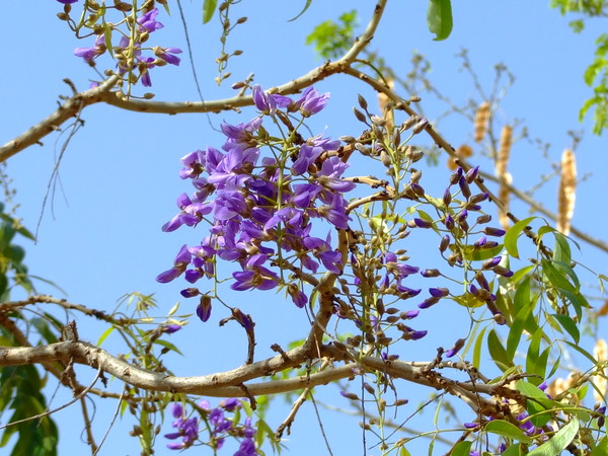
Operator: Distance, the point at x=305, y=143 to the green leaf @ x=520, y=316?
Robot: 17.3 centimetres
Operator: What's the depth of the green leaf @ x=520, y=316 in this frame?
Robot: 88.5 centimetres
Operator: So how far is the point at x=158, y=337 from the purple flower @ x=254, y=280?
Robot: 22.3 centimetres
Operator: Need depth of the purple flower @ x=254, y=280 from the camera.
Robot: 82.6 centimetres
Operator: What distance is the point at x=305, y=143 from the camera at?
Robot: 84.2 centimetres
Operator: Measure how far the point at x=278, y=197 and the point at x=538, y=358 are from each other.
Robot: 19.3 centimetres
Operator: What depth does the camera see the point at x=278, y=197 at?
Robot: 82.3 centimetres
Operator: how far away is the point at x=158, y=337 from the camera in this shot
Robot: 103.0 centimetres
